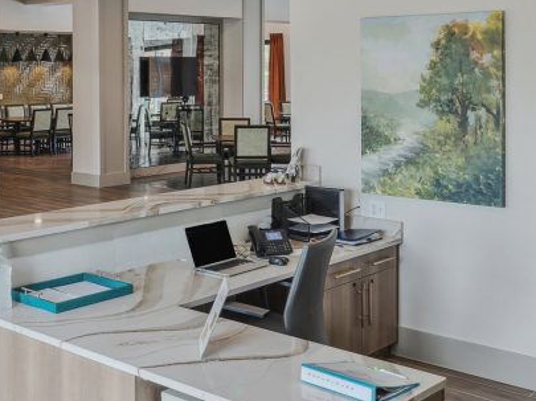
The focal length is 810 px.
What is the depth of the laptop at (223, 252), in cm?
411.7
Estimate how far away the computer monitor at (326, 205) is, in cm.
507.8
